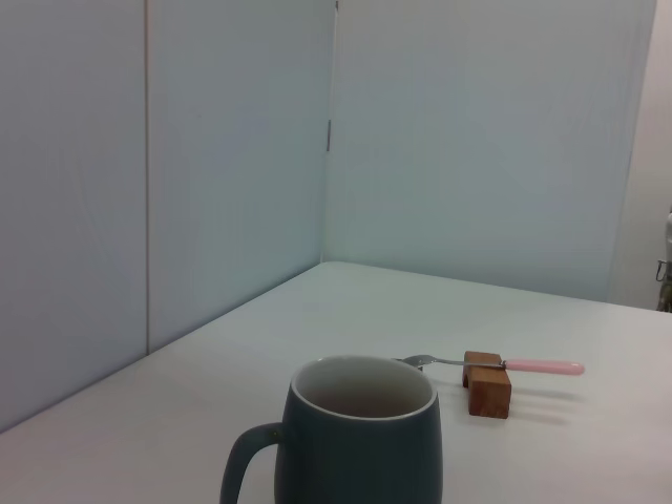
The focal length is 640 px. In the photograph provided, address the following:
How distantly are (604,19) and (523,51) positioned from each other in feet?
0.322

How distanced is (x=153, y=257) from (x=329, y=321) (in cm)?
21.0

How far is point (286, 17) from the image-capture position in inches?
29.36

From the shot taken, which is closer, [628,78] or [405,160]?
[628,78]

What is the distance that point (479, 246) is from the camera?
0.886m

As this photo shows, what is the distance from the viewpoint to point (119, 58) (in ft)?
1.642

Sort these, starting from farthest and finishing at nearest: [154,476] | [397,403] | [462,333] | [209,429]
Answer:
[462,333]
[209,429]
[154,476]
[397,403]

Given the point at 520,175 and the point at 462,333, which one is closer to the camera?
the point at 462,333

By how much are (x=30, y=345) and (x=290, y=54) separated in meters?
0.467

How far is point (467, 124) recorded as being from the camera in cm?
85.8

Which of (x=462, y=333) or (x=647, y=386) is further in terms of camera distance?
(x=462, y=333)

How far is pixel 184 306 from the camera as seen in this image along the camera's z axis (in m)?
0.631

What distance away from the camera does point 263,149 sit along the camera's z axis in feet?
2.424

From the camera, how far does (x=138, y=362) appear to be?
566 mm

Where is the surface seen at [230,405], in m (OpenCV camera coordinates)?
(-0.077, 0.118, 0.500)

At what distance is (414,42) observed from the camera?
2.814 feet

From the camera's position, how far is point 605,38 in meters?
0.787

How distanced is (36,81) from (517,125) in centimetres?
60.3

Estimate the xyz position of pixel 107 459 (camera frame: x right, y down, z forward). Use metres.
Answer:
(-0.145, 0.134, 0.422)

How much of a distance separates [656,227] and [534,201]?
1992mm

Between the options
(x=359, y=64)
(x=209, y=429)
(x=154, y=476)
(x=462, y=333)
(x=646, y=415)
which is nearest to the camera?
(x=154, y=476)

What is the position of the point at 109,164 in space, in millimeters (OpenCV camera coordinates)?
(-173, -71, 507)

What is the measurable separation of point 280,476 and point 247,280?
43.1 centimetres
